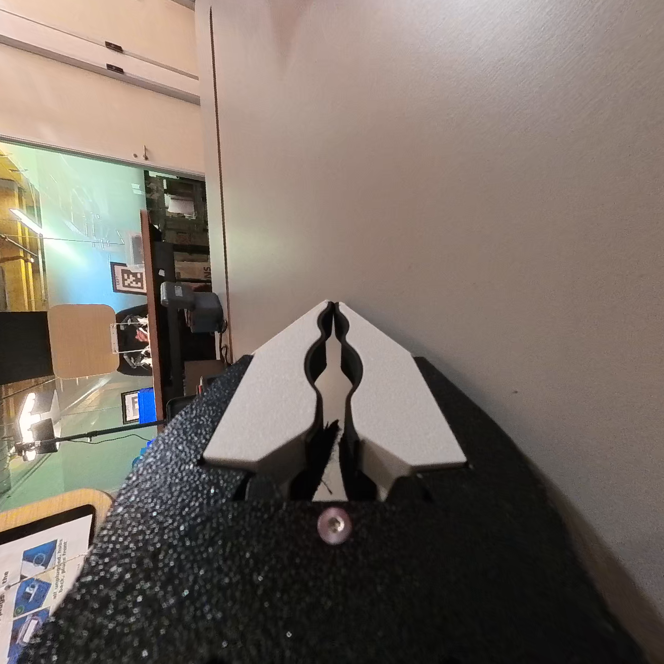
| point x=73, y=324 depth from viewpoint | 4.2ft. |
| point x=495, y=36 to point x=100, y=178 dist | 14.3ft. |
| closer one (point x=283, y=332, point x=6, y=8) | Point x=283, y=332. |
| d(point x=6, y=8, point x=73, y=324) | 12.9ft. |
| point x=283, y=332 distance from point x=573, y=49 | 0.4ft. |
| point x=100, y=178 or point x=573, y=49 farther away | Point x=100, y=178. |
